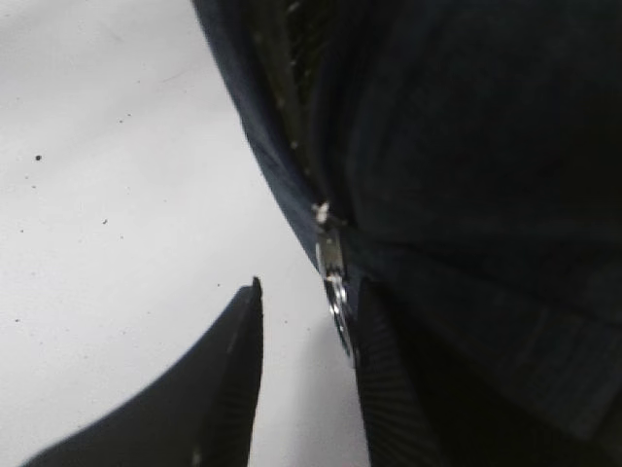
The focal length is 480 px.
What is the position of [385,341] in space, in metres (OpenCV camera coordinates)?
(0.014, 0.024, 0.091)

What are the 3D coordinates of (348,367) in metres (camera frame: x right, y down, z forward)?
(0.012, 0.050, 0.158)

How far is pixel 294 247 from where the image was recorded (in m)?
0.189

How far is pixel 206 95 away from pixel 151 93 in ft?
0.111

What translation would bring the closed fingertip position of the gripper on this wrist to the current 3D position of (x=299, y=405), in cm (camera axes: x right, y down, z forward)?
(-0.3, 3.6, 3.3)

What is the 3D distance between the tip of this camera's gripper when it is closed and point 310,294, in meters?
0.055

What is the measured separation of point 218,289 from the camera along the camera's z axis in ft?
0.604

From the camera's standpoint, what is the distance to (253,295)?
112 millimetres

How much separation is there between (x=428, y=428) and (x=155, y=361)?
131 millimetres

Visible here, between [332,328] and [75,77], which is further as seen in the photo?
[75,77]

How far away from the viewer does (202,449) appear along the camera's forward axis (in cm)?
6.0

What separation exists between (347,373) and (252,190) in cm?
9.1

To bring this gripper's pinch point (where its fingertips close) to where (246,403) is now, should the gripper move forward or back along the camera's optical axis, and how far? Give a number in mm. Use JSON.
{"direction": "back", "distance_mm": 25}

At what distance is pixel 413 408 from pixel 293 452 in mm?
92

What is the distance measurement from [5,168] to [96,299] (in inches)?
4.32

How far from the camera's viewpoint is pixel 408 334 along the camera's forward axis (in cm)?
9.3

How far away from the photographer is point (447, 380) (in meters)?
0.078

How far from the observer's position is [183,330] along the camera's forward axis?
17.6cm

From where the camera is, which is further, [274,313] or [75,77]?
[75,77]

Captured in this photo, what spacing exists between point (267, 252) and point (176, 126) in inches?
3.83

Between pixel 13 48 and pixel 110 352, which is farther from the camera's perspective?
pixel 13 48

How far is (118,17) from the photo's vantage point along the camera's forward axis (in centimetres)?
32.8

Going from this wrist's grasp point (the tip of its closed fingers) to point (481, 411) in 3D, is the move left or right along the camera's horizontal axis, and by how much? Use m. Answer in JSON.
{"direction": "right", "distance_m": 0.025}

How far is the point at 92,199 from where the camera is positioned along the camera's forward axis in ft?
0.736

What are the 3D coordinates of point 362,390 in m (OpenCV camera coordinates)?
(0.012, 0.042, 0.114)
